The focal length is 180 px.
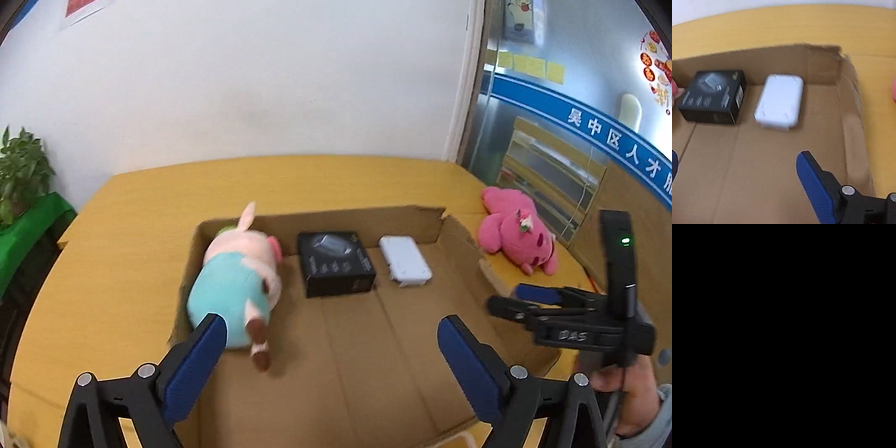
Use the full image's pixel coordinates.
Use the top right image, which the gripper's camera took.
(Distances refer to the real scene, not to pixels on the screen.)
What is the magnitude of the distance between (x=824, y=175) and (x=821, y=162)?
6.58 inches

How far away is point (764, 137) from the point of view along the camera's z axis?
0.930 feet

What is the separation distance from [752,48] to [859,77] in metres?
0.224

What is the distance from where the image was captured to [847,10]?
60.7 centimetres

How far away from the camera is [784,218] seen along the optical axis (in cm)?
20.4

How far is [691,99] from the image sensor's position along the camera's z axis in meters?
0.284

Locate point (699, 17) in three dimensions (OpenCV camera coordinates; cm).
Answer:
(-37.2, -44.8, 70.7)

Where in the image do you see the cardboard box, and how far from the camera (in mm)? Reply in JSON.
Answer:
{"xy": [851, 104], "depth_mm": 242}

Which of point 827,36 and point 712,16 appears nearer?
point 827,36

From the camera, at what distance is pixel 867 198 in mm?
79

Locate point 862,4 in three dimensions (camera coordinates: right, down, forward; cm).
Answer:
(37.6, -44.5, 65.1)

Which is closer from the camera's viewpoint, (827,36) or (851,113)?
(851,113)

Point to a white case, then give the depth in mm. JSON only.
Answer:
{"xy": [780, 102], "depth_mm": 296}

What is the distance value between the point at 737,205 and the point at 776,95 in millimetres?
183

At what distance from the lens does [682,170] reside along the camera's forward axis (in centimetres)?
24.6

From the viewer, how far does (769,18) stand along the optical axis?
0.591m

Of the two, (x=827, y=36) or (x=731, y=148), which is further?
(x=827, y=36)

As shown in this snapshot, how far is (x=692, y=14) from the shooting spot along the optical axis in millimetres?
692

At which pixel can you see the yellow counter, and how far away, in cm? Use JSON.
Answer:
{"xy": [795, 24], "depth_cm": 54.1}

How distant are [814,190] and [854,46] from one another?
0.437 meters

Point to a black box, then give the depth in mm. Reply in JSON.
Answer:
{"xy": [714, 96], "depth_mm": 286}
